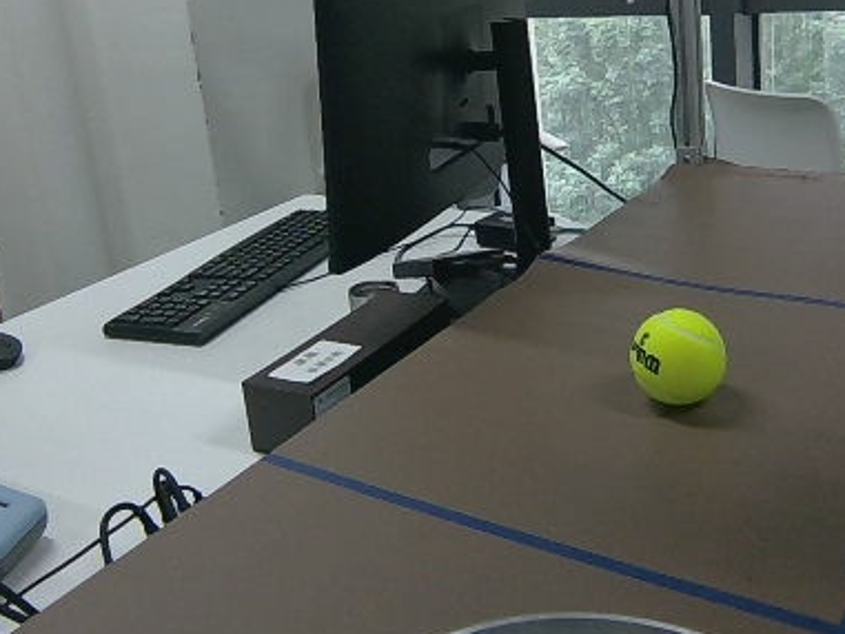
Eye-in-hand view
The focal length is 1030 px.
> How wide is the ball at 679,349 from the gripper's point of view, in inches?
roughly 2.6 in
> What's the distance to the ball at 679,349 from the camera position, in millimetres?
roughly 722 mm
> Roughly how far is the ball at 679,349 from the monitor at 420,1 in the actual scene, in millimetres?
roughly 503 mm
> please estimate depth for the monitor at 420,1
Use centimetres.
roughly 106.9 cm
